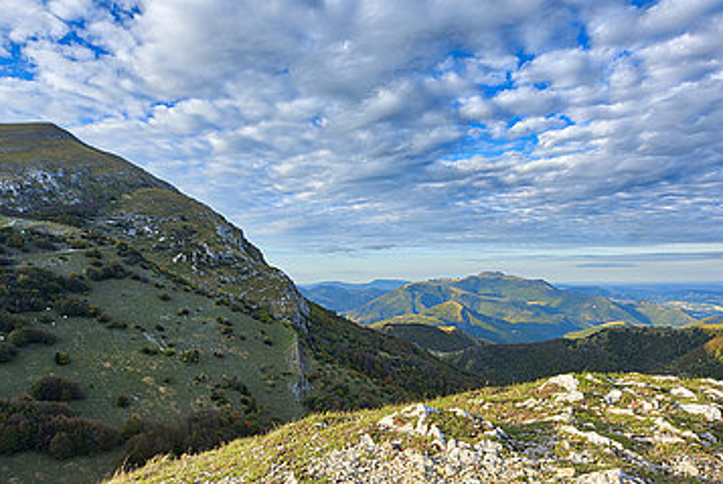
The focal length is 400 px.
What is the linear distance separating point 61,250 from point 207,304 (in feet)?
57.8

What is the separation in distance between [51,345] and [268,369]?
16269 mm

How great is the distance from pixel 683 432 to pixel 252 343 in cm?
3591

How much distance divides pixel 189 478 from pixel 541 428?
36.7ft

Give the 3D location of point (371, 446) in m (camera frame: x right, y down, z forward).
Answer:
(0.33, 6.35, 11.24)

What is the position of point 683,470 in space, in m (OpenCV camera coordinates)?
(8.45, 6.10, 9.37)

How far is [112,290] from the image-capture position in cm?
4154

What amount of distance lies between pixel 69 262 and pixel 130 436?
99.7 feet

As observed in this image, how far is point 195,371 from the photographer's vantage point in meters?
31.9

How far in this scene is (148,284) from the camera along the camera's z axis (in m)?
45.8

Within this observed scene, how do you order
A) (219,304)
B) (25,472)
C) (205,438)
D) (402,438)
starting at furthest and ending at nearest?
(219,304), (205,438), (25,472), (402,438)

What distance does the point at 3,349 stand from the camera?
2579 cm

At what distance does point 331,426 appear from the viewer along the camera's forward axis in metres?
14.2

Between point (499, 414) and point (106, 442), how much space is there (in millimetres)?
19805

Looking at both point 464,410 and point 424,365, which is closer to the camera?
point 464,410

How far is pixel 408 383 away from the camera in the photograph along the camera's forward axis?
4933 centimetres

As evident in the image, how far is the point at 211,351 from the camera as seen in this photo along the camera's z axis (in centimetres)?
3588

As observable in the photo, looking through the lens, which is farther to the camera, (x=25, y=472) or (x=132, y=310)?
(x=132, y=310)

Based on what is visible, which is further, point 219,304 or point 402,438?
point 219,304

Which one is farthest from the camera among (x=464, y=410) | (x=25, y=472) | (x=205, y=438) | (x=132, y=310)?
(x=132, y=310)

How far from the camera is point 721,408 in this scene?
1297 centimetres

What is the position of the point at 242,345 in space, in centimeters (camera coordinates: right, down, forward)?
(-1178, 1092, 3878)

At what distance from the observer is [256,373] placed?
34.7 meters
